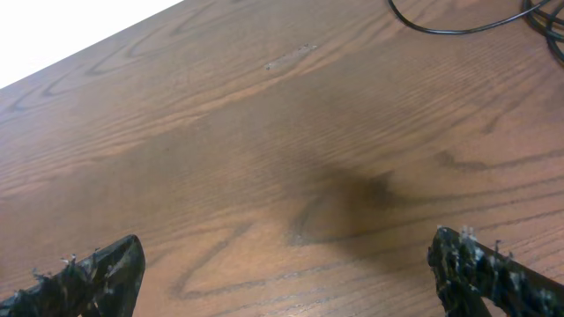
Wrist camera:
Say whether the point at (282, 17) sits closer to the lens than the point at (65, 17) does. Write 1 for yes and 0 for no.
1
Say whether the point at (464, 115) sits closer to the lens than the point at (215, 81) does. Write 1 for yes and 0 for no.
1
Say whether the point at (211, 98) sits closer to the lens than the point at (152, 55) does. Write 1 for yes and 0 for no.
1
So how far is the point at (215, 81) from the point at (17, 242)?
Roughly 37.1 centimeters in a straight line.
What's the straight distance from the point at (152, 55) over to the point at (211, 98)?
Estimated: 20.4 centimeters.
